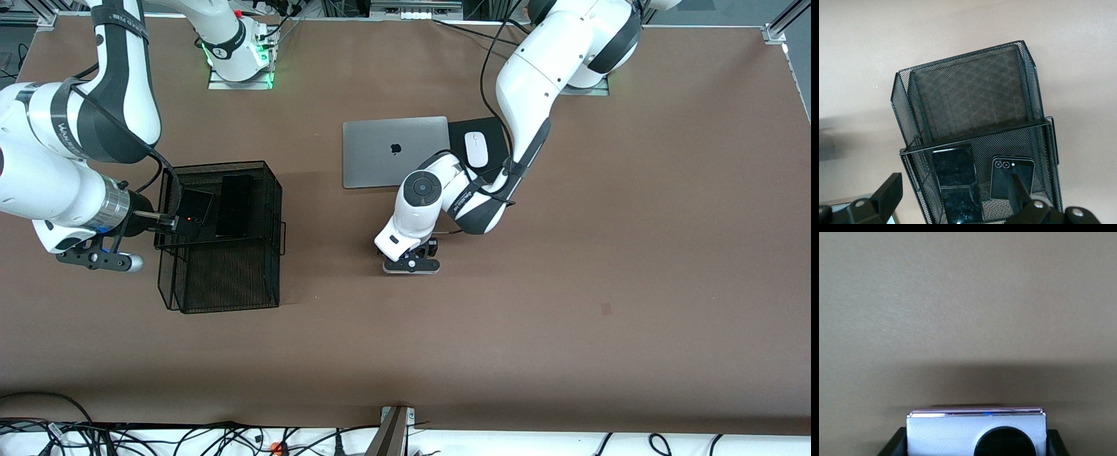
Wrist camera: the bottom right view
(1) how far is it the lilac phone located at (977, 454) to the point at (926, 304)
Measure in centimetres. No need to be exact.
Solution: 9 centimetres
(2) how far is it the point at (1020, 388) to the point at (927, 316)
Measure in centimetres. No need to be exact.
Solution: 8 centimetres
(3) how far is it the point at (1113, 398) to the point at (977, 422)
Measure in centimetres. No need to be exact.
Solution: 10 centimetres
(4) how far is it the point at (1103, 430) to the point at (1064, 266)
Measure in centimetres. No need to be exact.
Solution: 12 centimetres
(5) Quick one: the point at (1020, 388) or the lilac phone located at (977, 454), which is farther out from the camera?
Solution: The point at (1020, 388)
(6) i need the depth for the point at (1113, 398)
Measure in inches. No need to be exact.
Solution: 7 inches
